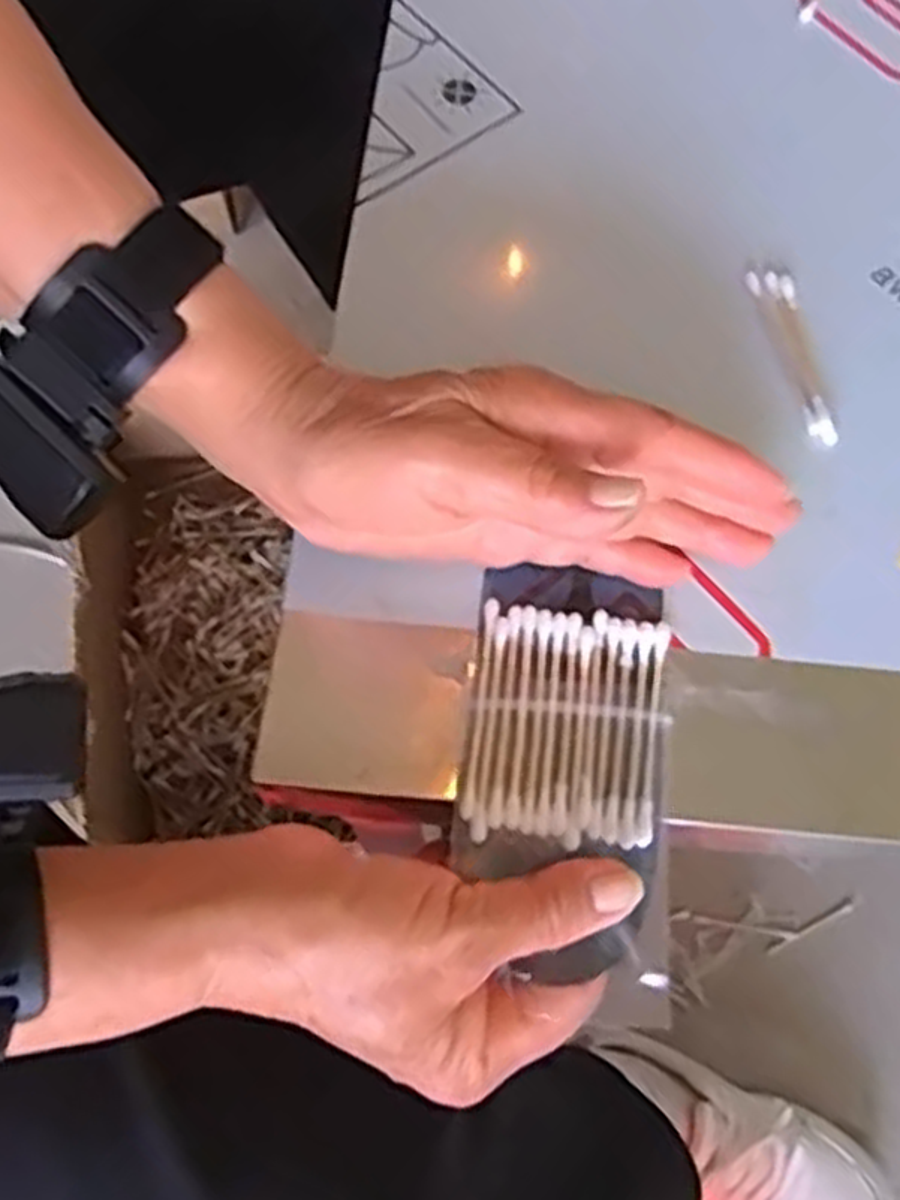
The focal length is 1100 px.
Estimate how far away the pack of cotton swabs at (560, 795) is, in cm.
33.8
